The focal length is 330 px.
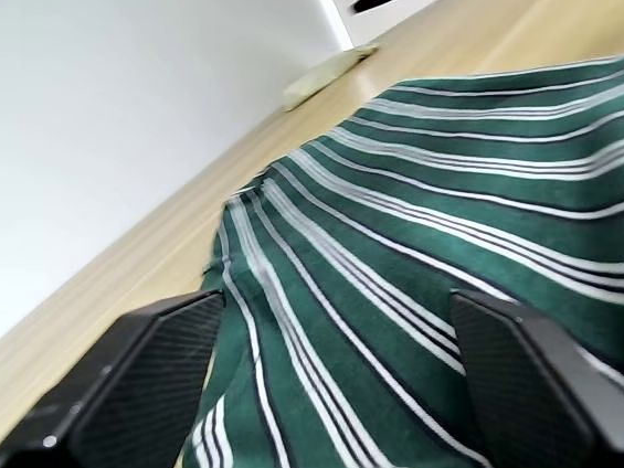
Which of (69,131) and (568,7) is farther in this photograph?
(69,131)

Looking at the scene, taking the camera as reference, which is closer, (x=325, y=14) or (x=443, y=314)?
(x=443, y=314)

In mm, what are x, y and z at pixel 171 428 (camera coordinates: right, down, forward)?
(-29, 40, 69)

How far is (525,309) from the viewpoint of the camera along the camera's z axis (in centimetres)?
6.8

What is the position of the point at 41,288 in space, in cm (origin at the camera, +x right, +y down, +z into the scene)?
(-44.0, 9.0, 56.7)

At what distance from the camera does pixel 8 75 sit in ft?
1.789

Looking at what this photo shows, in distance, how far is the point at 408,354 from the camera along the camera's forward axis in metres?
0.105

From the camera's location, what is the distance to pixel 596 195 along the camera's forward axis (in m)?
0.112

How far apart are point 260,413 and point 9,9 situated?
2.419 feet

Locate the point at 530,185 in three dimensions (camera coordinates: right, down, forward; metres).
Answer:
(0.091, -0.020, 0.136)

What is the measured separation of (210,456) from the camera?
0.387 ft

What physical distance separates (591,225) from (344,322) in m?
0.094

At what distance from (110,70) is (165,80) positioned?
0.301 feet

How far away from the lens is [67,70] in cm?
59.2

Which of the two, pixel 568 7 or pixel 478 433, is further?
pixel 568 7

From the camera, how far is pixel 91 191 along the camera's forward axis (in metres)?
0.618

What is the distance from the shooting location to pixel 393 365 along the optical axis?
106 millimetres

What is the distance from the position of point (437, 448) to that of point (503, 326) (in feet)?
0.126

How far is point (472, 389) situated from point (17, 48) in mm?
755

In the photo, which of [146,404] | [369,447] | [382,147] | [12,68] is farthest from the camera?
[12,68]

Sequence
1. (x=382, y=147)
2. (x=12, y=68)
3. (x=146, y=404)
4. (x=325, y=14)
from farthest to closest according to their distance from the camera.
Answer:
(x=325, y=14) → (x=12, y=68) → (x=382, y=147) → (x=146, y=404)

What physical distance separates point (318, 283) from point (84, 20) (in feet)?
2.278

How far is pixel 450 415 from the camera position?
83 mm
